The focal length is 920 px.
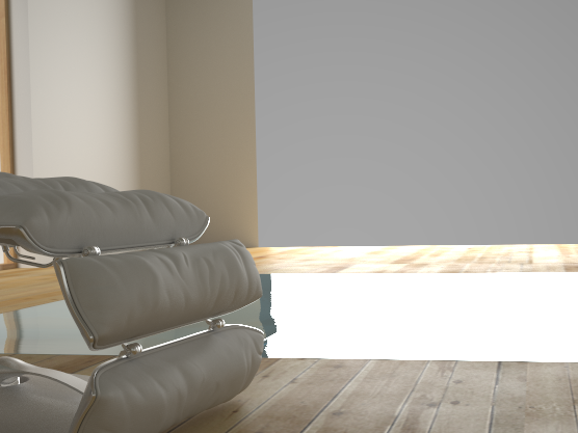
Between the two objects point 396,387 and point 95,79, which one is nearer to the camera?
point 396,387

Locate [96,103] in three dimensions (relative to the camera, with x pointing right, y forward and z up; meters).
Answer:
(-1.31, 6.41, 0.77)

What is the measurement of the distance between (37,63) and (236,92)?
2098 mm

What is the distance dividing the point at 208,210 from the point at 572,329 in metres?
5.28

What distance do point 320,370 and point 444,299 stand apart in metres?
1.40

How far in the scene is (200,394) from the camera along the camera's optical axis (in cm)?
148

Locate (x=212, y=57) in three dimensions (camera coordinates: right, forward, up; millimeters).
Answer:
(-613, 7523, 1284)

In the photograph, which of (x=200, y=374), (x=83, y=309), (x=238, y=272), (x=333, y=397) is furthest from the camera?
(x=333, y=397)

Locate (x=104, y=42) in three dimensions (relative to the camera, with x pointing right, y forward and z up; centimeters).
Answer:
(-128, 655, 122)

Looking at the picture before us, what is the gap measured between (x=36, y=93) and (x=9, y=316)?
9.11 ft

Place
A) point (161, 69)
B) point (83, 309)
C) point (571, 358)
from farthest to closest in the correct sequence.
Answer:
point (161, 69) > point (571, 358) > point (83, 309)

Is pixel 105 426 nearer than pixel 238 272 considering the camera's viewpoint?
Yes

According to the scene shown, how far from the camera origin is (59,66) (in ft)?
19.5

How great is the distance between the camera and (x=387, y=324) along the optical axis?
8.86 ft

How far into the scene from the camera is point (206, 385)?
1.50m

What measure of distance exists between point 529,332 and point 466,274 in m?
1.91

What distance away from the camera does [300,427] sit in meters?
1.51

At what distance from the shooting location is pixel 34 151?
5.63 meters

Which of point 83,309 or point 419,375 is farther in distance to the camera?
point 419,375

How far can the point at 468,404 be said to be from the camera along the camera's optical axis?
64.1 inches

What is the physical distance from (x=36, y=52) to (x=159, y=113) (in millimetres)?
1848

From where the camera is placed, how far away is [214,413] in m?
1.62

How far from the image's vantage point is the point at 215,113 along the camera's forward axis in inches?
296
